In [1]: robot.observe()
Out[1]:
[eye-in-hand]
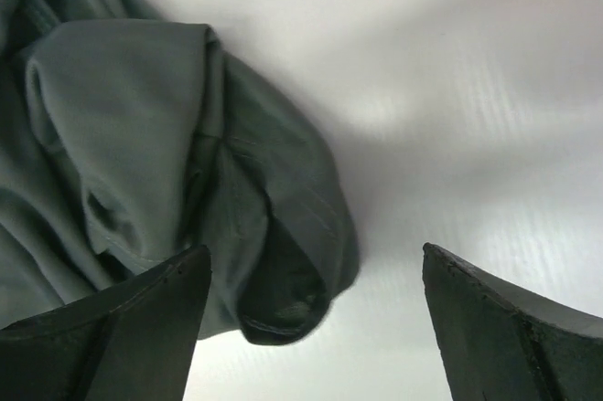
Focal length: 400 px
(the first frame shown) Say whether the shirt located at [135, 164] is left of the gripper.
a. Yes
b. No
a
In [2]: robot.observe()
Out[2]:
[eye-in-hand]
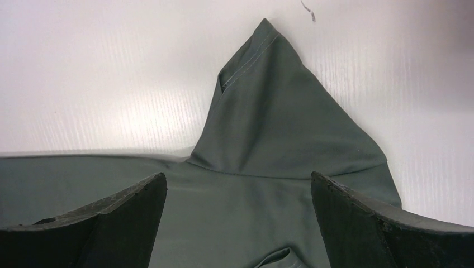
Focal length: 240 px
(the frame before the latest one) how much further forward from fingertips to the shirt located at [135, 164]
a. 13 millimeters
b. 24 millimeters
b
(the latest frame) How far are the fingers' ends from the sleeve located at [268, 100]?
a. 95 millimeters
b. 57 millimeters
a
